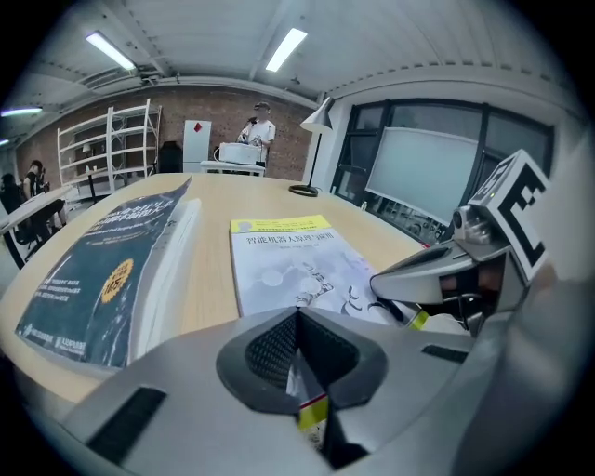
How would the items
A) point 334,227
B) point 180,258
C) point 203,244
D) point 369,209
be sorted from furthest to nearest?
1. point 369,209
2. point 334,227
3. point 203,244
4. point 180,258

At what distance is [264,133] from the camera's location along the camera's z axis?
1770 mm

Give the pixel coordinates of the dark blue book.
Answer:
(102,270)

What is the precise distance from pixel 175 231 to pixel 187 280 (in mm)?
58

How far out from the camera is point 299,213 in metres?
0.388

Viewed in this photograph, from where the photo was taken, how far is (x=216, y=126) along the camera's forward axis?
2486mm

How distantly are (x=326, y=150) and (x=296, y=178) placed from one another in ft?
4.295

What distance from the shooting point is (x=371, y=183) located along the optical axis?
2.384 m

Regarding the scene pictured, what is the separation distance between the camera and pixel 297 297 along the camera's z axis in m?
0.130

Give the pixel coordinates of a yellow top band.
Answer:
(286,224)

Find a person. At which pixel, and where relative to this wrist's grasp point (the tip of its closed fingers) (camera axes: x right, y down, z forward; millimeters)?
(260, 136), offset (-536, -1573, 1659)

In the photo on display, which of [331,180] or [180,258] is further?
[331,180]

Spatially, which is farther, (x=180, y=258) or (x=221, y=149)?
(x=221, y=149)

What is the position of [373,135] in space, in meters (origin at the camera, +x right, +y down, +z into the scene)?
(1.476, -2.002, 2.143)

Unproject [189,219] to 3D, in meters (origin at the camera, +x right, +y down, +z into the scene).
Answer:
(-0.146, -0.026, 0.163)

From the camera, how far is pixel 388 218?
7.319 feet

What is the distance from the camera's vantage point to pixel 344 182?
10.205 ft

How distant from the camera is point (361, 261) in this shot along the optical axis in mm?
198

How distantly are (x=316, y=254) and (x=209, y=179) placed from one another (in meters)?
0.660

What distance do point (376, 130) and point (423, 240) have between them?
2.090 metres
